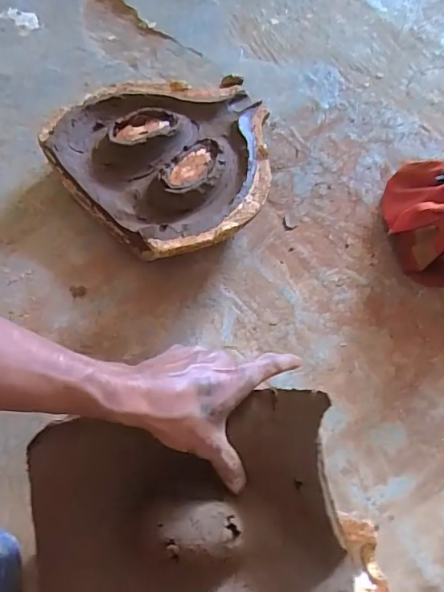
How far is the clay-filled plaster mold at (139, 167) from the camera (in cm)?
58.4
